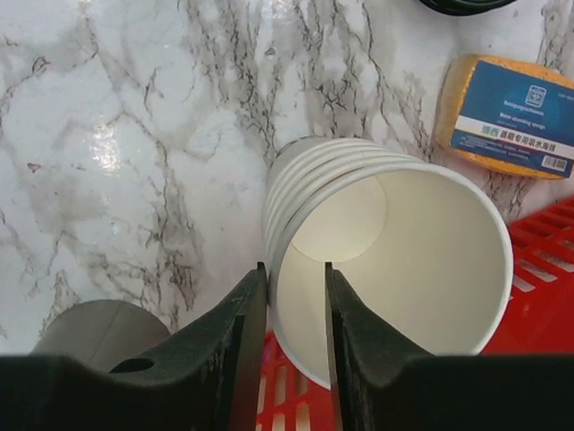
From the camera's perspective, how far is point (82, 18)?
0.977 ft

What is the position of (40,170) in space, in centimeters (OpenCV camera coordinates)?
(-17.3, -3.1, 32.5)

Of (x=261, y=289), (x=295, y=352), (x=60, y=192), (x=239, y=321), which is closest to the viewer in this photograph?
(x=239, y=321)

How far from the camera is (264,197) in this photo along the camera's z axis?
1.124 ft

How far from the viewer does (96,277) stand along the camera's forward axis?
1.155 feet

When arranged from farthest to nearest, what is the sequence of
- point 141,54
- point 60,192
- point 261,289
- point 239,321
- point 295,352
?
1. point 60,192
2. point 141,54
3. point 295,352
4. point 261,289
5. point 239,321

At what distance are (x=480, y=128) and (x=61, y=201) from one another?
0.997 feet

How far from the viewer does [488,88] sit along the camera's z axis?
0.981ft

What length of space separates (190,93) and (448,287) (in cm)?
22.3

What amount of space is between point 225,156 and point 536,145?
8.88 inches

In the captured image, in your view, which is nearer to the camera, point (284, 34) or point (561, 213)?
point (284, 34)

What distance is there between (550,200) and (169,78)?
1.040ft

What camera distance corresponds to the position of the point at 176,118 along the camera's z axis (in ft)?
1.054

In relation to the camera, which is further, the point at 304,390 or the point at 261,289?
the point at 304,390

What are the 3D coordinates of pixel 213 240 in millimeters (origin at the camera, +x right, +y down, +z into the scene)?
(-57, 20, 351)

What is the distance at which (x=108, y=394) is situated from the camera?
0.140ft

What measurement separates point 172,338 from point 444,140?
0.909ft

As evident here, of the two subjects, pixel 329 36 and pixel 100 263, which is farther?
pixel 100 263

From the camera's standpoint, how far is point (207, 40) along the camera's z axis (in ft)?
1.008

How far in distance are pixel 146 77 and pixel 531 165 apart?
279 millimetres

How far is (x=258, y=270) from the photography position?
0.475 ft

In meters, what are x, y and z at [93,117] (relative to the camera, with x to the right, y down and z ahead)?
(-0.133, -0.068, 0.316)

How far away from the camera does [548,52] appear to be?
32.7cm
